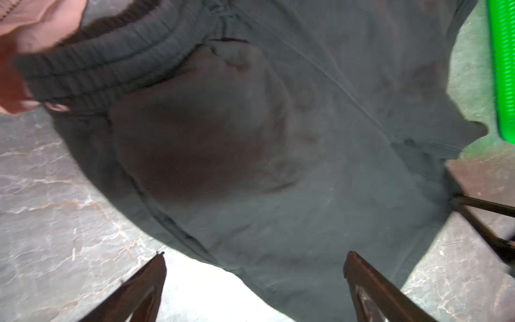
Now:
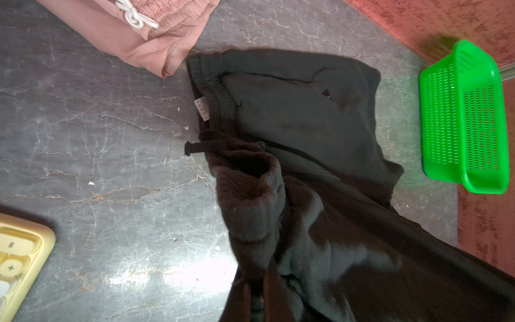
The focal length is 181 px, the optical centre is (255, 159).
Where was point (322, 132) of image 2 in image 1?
[341, 129]
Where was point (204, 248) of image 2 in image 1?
out of view
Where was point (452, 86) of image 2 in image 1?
out of view
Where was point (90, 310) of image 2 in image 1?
out of view
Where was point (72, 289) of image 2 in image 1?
out of view
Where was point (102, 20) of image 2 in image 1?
out of view
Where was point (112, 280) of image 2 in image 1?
out of view
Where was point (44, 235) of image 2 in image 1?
out of view
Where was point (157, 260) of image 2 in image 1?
out of view
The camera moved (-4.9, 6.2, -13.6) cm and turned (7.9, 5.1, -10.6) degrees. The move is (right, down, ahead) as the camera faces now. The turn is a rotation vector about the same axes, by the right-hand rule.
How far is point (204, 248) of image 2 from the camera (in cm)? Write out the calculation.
In image 1: out of view, so can't triangulate
Depth by eye ≈ 27.9 cm
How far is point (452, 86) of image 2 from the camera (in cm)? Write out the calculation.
In image 1: out of view, so can't triangulate
Depth by eye ≈ 46.5 cm
